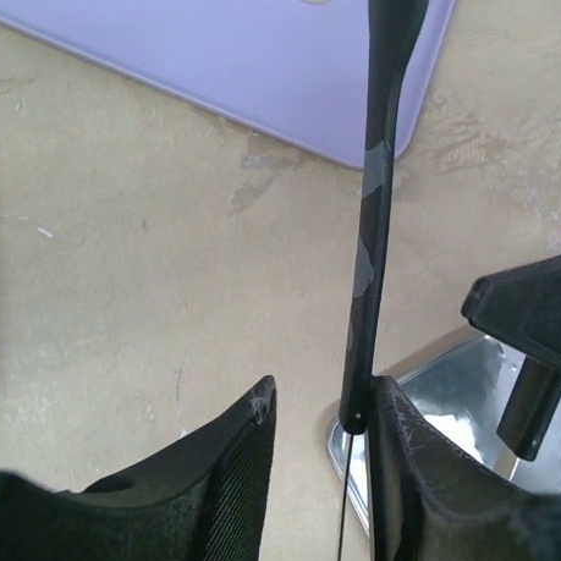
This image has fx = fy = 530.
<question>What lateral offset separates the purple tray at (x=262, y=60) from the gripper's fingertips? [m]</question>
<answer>Looks like 0.054 metres to the left.</answer>
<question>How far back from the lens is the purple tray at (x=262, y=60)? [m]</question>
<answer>That's 0.335 metres.</answer>
